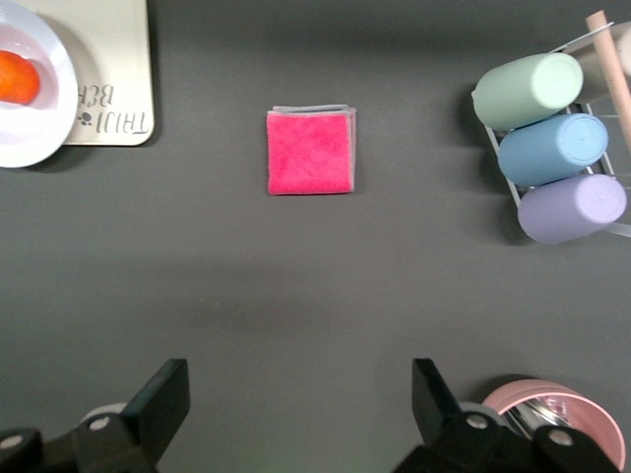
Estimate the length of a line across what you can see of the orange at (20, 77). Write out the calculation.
Physical size ≈ 6.3 cm
Opposite edges: (20, 56), (20, 103)
Size in pixels = 103 − 56 = 47 px
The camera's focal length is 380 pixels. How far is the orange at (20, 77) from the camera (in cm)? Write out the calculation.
Distance from the camera = focal length × physical size / size in pixels = 380 × 6.3 / 47 = 50.9 cm
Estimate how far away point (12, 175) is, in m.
0.59
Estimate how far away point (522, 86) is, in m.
0.38
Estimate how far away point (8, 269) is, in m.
0.61
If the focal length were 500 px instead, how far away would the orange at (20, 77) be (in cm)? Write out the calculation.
Distance from the camera = focal length × physical size / size in pixels = 500 × 6.3 / 47 = 67.0 cm
